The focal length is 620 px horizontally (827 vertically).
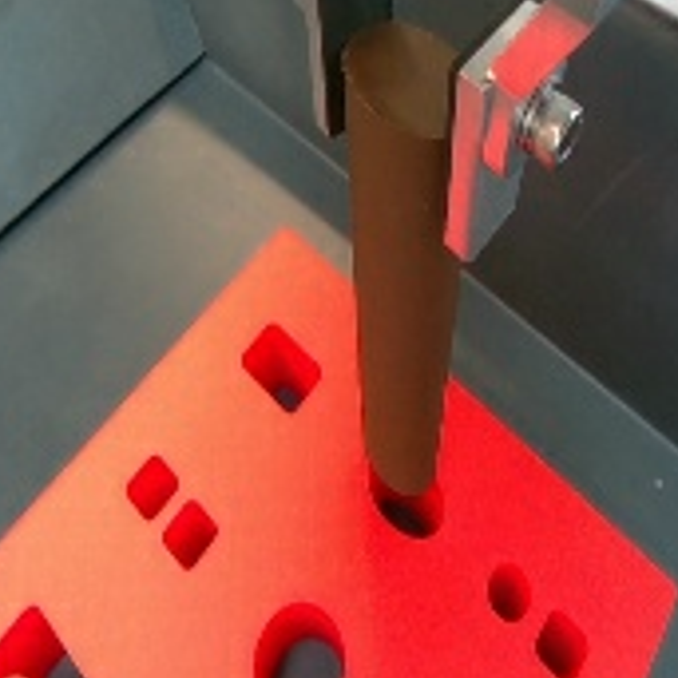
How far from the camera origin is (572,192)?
1.019 feet

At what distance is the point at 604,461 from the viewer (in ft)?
1.075

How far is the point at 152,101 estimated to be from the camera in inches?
17.60

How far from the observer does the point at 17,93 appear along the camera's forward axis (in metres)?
0.401

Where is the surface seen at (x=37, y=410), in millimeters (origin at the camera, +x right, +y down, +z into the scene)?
(-165, 29, 351)

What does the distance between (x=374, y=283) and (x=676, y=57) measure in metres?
0.183

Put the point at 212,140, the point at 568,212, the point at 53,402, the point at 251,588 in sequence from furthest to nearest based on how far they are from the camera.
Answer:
the point at 212,140 > the point at 53,402 > the point at 568,212 > the point at 251,588

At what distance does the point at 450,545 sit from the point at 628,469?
0.410 feet

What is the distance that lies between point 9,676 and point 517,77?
0.271 meters

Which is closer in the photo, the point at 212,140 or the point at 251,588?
the point at 251,588

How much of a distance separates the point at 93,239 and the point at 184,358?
13.5cm

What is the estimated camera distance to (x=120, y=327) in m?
0.371

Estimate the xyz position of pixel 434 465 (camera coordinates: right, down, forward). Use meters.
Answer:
(0.037, 0.037, 0.241)

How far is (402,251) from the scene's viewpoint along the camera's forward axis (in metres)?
0.152

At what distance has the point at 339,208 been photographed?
403 millimetres

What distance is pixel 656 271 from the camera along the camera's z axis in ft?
0.980

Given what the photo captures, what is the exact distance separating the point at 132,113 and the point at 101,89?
2.3 centimetres

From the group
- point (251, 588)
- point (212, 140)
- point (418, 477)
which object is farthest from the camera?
point (212, 140)

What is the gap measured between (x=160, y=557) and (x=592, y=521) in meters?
0.184

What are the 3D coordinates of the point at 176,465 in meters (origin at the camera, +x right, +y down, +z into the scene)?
(-0.072, 0.042, 0.282)

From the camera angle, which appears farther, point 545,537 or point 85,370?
point 85,370

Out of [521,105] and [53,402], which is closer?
[521,105]

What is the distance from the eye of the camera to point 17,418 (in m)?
0.349
